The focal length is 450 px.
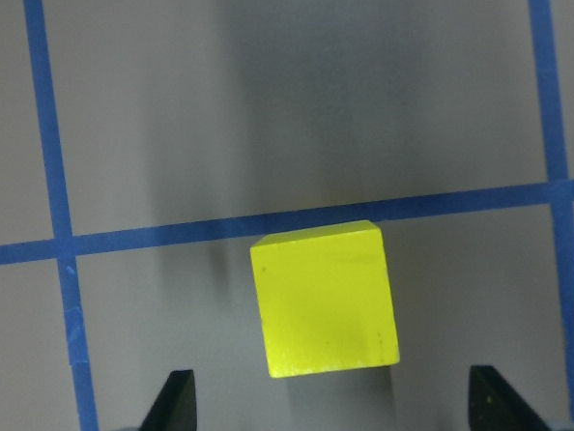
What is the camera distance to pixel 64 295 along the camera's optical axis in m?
0.23

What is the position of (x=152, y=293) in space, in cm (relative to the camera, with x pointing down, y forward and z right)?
(3.8, 22.2, -6.6)

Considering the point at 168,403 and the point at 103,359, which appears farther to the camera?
the point at 103,359

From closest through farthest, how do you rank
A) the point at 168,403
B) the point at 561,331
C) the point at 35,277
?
the point at 168,403
the point at 561,331
the point at 35,277

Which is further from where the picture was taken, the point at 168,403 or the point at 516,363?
the point at 516,363

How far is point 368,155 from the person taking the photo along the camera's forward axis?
0.691 ft

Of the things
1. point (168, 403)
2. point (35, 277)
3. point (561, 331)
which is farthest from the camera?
point (35, 277)

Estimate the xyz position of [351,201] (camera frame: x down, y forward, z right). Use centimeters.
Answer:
(-0.7, 21.2, 3.0)

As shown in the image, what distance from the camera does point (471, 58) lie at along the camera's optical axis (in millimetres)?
205

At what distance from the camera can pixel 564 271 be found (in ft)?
0.67

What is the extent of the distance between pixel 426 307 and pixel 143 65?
179 millimetres

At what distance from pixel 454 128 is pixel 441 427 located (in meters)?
0.14

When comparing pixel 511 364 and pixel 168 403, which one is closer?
pixel 168 403

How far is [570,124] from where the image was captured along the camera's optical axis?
0.20m

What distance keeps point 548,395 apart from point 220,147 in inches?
7.65

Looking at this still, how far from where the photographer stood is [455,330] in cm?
20.9

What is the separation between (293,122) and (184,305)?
0.341ft

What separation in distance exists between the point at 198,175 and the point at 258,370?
0.10 meters

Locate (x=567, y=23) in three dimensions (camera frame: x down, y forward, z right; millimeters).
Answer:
(-88, 202, 128)

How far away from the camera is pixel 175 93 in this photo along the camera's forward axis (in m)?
0.22

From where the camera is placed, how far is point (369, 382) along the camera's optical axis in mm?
214

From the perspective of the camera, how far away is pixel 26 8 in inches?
8.72

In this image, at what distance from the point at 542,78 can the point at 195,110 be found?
6.38 inches
